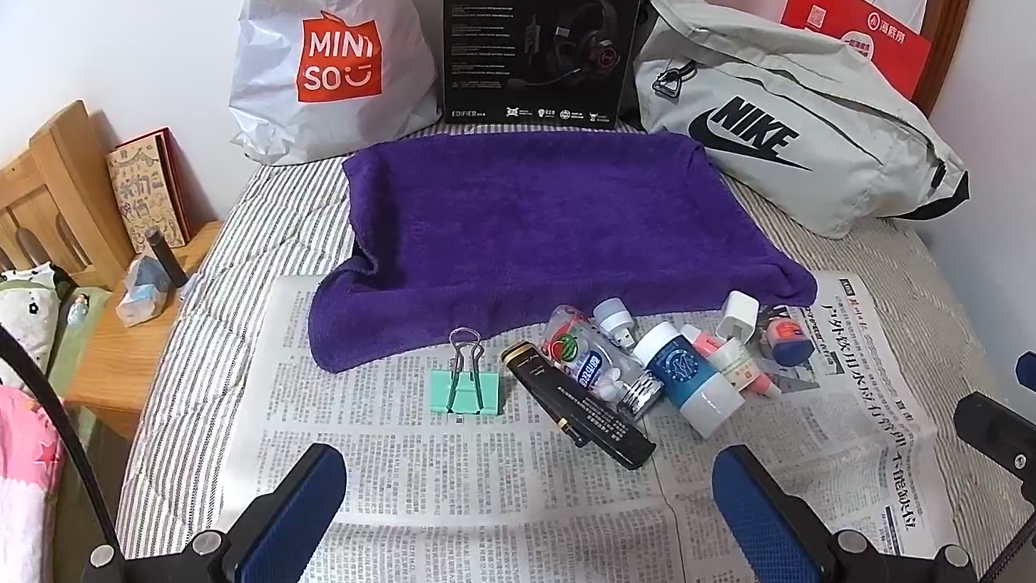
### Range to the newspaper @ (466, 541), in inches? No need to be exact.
8in

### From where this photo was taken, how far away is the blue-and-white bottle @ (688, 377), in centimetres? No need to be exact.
25cm

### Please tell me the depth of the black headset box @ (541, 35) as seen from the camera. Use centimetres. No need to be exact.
40cm

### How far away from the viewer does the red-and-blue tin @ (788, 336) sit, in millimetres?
294mm

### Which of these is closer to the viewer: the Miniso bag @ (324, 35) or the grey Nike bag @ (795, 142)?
the Miniso bag

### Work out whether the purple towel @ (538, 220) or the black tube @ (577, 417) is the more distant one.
the purple towel

